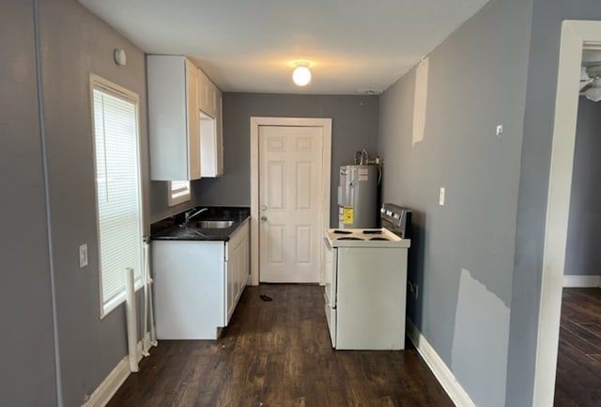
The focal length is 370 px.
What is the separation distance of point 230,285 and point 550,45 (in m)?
2.84

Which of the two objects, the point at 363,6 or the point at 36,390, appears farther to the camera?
the point at 363,6

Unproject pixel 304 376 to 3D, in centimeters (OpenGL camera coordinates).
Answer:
(3, -123, -264)

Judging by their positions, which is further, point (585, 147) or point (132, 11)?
point (585, 147)

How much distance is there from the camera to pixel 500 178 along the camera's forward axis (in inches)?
74.0

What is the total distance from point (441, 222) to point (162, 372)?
227 centimetres

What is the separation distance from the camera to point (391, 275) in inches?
118

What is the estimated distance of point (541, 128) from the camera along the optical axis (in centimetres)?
170

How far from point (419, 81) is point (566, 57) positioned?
5.05ft

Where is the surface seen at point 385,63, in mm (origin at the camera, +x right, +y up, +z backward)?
(730, 1201, -3178)

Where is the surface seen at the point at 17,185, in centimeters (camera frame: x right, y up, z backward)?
(-119, 7, -155)

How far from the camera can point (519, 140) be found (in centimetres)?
172

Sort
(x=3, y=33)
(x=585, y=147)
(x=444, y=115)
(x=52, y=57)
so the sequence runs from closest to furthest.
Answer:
(x=3, y=33)
(x=52, y=57)
(x=444, y=115)
(x=585, y=147)

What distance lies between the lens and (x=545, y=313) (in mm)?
1775

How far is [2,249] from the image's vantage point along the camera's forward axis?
4.79 feet

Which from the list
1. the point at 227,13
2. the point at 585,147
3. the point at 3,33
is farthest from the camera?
the point at 585,147

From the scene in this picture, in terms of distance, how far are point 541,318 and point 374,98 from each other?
3.42 metres

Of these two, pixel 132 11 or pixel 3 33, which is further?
pixel 132 11

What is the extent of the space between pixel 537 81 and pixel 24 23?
228cm

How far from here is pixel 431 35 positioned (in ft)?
8.16

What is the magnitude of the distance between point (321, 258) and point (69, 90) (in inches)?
136

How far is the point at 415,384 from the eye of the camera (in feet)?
8.38

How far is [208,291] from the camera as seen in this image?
313 cm
